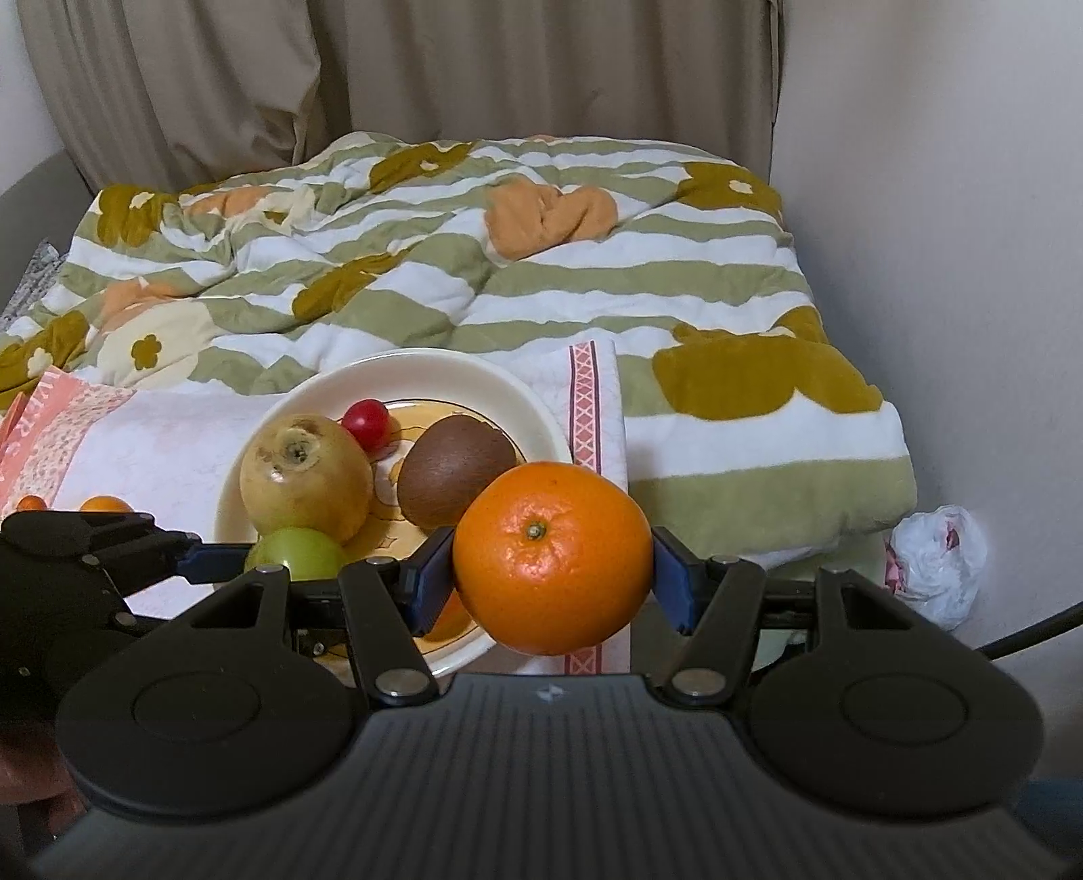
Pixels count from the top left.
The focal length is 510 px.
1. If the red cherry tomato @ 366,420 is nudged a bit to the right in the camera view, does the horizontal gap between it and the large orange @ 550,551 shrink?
yes
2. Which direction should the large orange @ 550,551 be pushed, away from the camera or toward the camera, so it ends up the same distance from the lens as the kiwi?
away from the camera
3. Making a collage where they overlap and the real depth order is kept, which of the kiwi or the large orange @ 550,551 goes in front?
the large orange
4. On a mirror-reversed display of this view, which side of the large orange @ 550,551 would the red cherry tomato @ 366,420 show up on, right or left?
right
